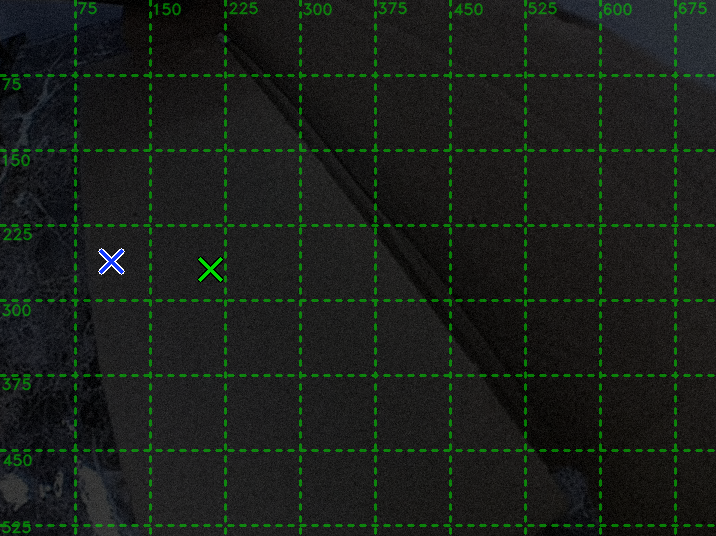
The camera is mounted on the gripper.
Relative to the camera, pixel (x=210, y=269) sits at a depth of 0.076 m.
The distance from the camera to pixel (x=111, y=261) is 0.075 m.
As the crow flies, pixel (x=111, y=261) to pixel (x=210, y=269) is 0.019 m.
